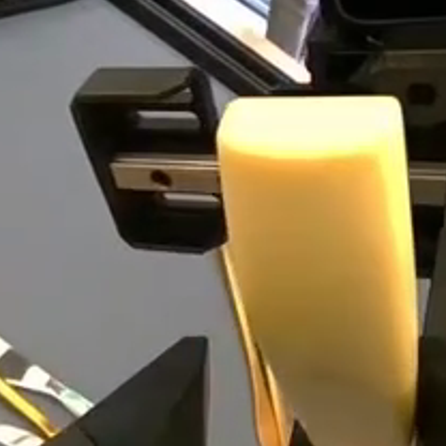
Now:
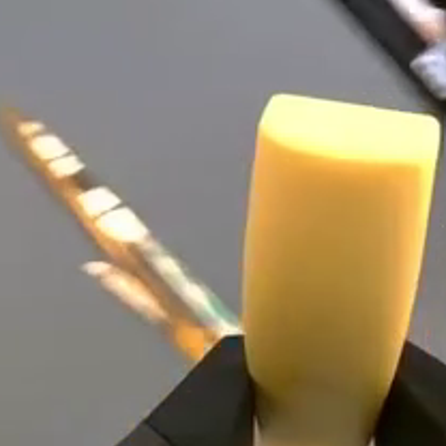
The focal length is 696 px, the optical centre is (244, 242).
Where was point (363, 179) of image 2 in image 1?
moved
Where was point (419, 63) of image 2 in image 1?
hidden
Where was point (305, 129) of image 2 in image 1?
moved
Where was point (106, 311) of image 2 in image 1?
out of view
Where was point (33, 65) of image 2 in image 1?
out of view
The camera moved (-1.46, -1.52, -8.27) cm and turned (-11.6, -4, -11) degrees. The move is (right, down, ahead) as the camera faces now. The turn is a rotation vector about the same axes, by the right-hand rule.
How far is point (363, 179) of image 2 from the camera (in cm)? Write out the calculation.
Match in image 1: it moved, so can't triangulate
Estimated depth ≈ 7.3 cm
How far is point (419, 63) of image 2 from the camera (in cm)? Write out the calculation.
Match in image 1: hidden, so can't triangulate
Estimated depth ≈ 70.4 cm
